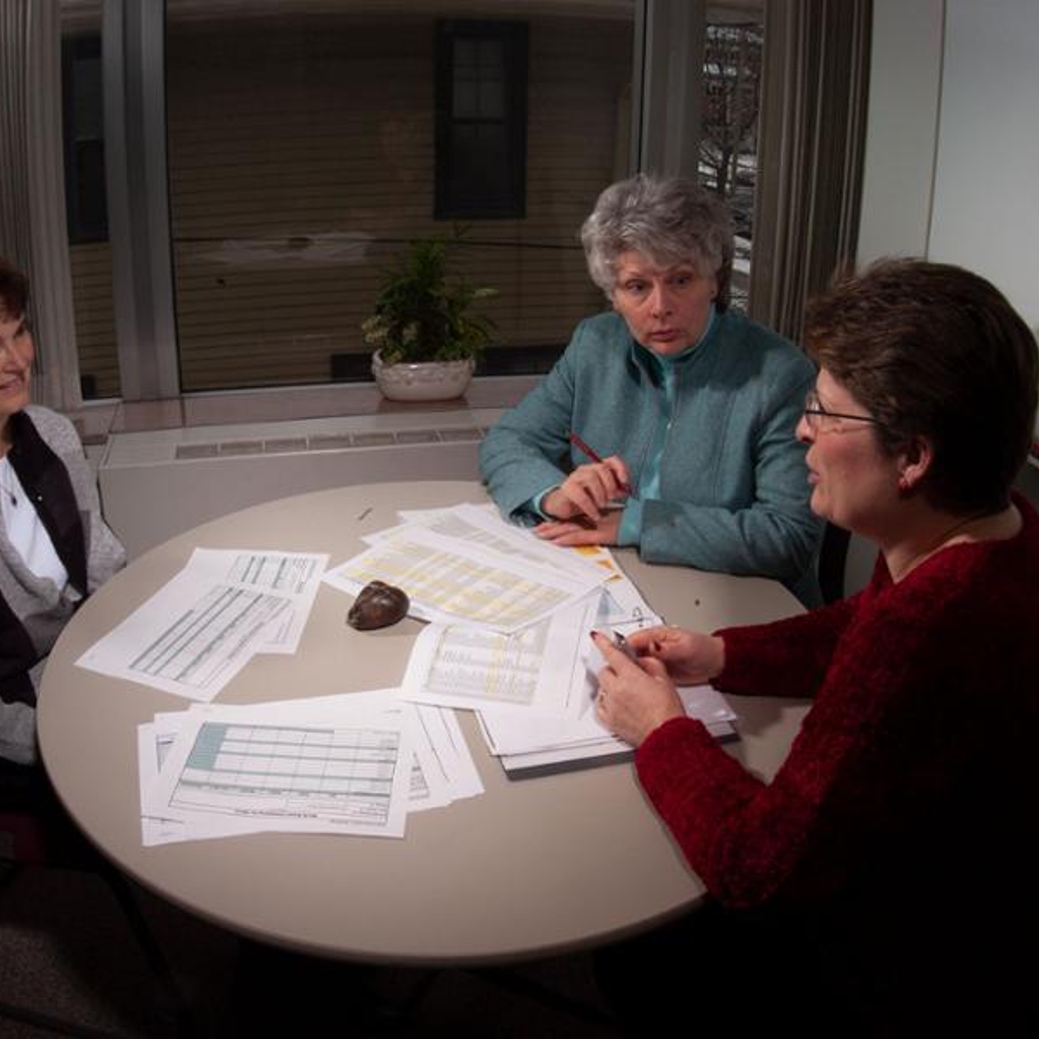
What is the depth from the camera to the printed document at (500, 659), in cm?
156.0
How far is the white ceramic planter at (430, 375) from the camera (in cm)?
322.1
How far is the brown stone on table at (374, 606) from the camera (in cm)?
168.4
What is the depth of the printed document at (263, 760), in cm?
134.3
